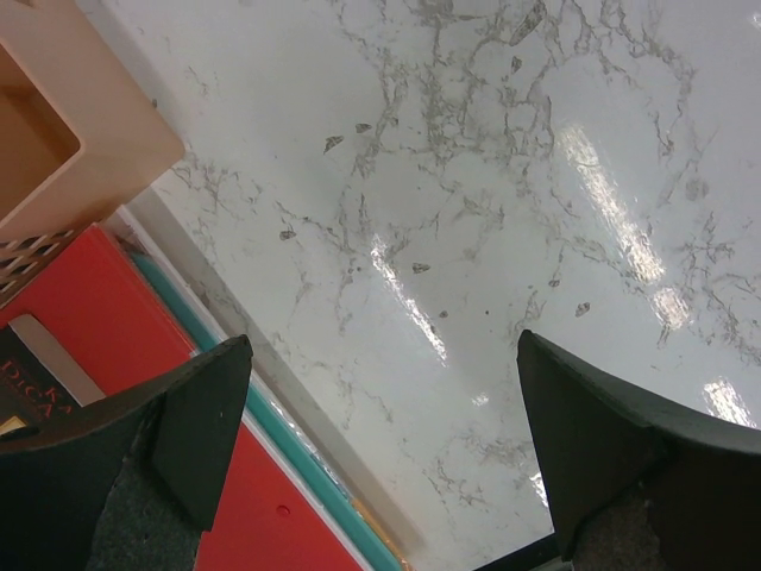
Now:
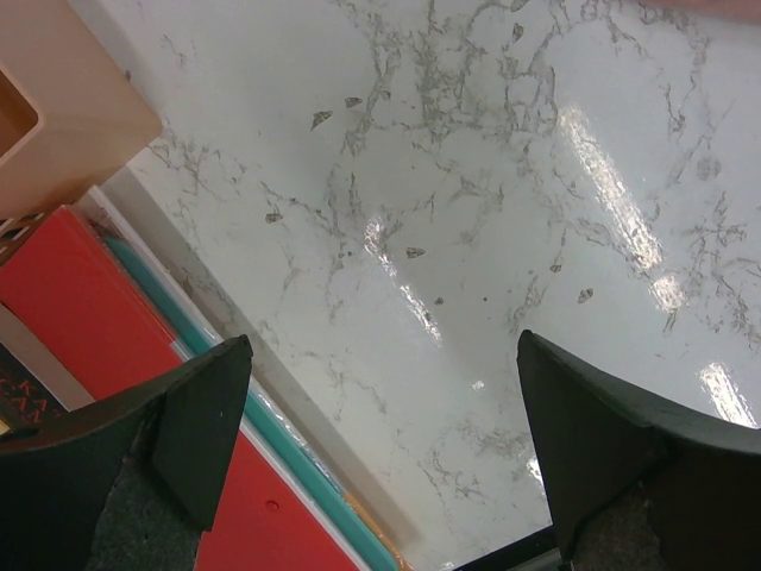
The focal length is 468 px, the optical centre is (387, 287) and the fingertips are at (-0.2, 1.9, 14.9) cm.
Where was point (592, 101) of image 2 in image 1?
[586, 127]
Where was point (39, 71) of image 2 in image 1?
[81, 103]
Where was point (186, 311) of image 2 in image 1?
[204, 322]
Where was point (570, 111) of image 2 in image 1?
[565, 136]
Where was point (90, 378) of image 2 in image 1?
[112, 386]
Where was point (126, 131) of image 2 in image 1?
[151, 154]
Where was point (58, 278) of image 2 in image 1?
[86, 291]
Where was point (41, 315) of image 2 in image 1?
[68, 326]
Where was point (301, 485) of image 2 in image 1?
[311, 491]
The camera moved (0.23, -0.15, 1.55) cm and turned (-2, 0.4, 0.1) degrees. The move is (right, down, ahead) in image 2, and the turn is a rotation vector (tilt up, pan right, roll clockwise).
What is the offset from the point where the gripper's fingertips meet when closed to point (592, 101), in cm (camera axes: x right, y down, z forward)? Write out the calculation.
Same point in image 1: (586, 127)
Lens distortion: small
With the camera's turn undone = (586, 127) rotated by (2, -0.4, -0.1) degrees = (584, 109)
Shift in x = 584 - 592 = -8 px, too small to triangulate
Estimated depth ≈ 24.4 cm
Right of the camera ≈ 10.8 cm
Down from the camera ≈ -9.8 cm
From the fingertips = (right, down, depth) - fingertips = (10.8, -9.8, 24.4) - (-0.2, 1.9, 14.9) = (11.0, -11.7, 9.5) cm
Is that point where the fingertips would close? no
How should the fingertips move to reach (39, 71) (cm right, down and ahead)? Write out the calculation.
Same point in image 1: (81, 103)
Lens distortion: small
With the camera's turn undone = (81, 103) rotated by (2, -0.4, -0.1) degrees = (71, 84)
Shift in x = 71 - 39 = 32 px
Pixels from centre = 71 - 387 = -316 px
Depth = (focal length * move right - pixels from centre * move ahead) / shift = (468 * 0.23 - (-316) * 1.55) / 32 = (107.64 - (-489.8)) / 32 = 597.44 / 32 = 18.7 cm
Right of the camera ≈ -14.1 cm
Down from the camera ≈ -8.7 cm
From the fingertips = (right, down, depth) - fingertips = (-14.1, -8.7, 18.7) - (-0.2, 1.9, 14.9) = (-13.9, -10.6, 3.8) cm
Is that point where the fingertips would close? no
